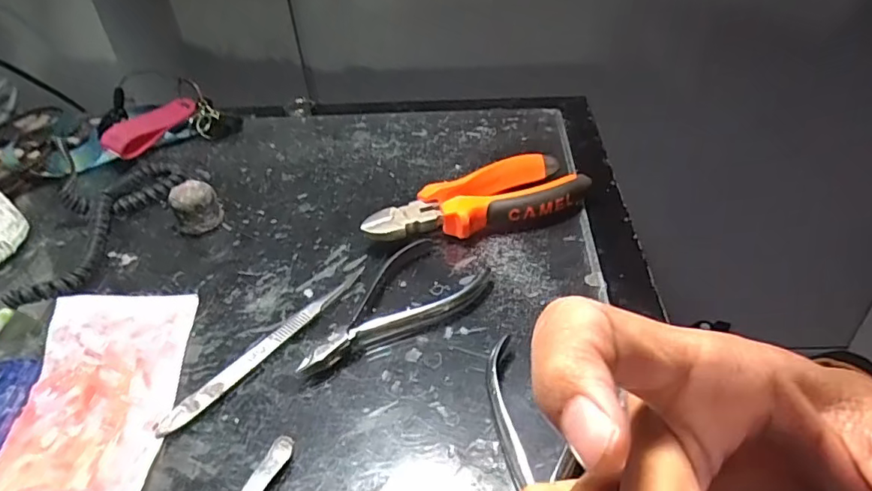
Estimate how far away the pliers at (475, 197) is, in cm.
37.0
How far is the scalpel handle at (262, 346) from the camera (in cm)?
29.6
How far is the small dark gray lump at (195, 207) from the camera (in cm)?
38.9
